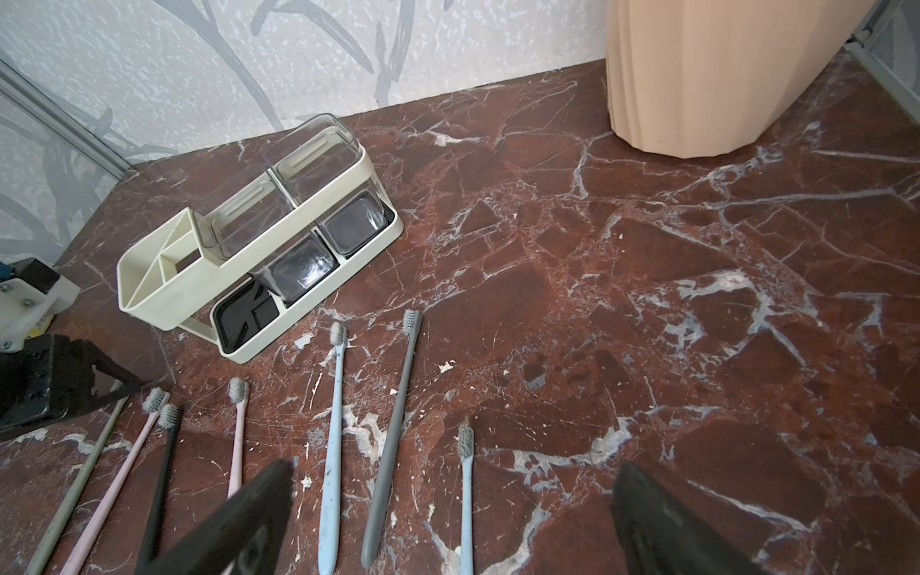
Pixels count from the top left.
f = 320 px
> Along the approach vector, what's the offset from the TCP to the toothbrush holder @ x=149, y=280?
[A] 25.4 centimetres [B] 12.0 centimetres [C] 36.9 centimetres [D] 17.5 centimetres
[D]
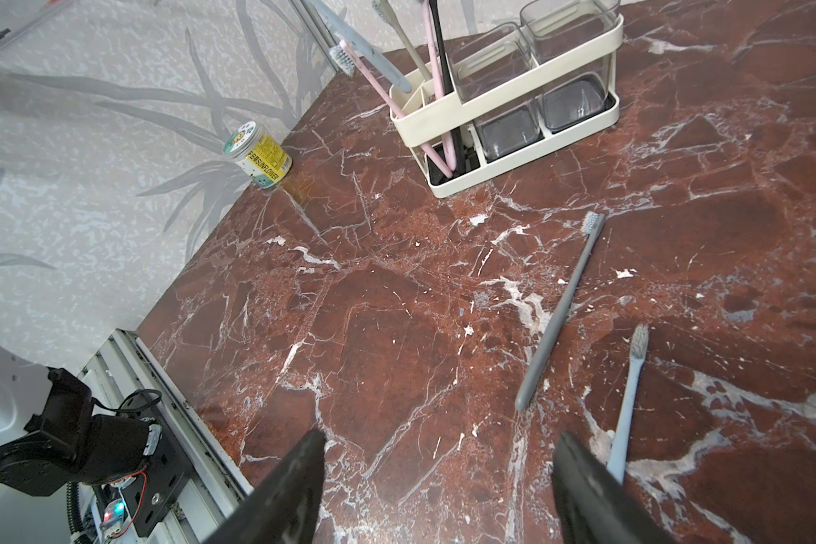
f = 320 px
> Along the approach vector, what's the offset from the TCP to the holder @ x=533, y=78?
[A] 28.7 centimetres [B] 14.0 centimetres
[A]
